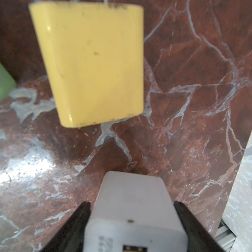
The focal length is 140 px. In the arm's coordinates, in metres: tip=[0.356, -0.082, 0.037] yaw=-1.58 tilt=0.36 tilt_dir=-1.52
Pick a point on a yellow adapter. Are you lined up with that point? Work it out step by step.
Yellow adapter: pixel (91, 65)
Going straight down, the gripper lands at: (119, 174)
Error right in the picture ≈ -0.017 m
Error up in the picture ≈ 0.083 m
Picture right, in the arm's axes = (cos(yaw), sin(yaw)) = (cos(-1.58), sin(-1.58)) = (-0.009, -1.000)
Picture up, in the arm's axes = (-sin(yaw), cos(yaw)) = (1.000, -0.009)
Move = error right * picture right + error up * picture up = -0.017 * (-0.009, -1.000) + 0.083 * (1.000, -0.009) = (0.083, 0.016) m
Target = tip + move = (0.356, -0.082) + (0.083, 0.016) = (0.439, -0.066) m
Distance to move = sqrt(0.083^2 + 0.016^2) = 0.085 m
Lined up (within 0.02 m)? 0.085 >= 0.02, so no
